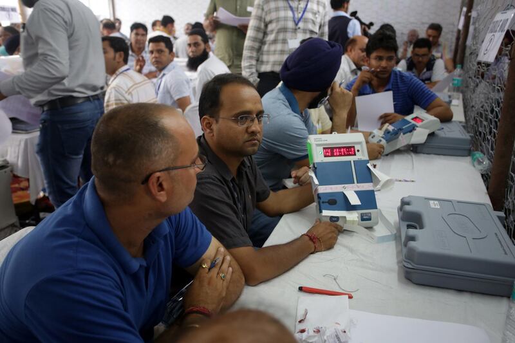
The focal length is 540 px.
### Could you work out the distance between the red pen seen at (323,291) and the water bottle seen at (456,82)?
Around 2.77 m.

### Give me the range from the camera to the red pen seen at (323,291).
Around 1.27 m.

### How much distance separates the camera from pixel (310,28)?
Around 3.01 m.

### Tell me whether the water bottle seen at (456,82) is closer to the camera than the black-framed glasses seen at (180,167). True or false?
False.

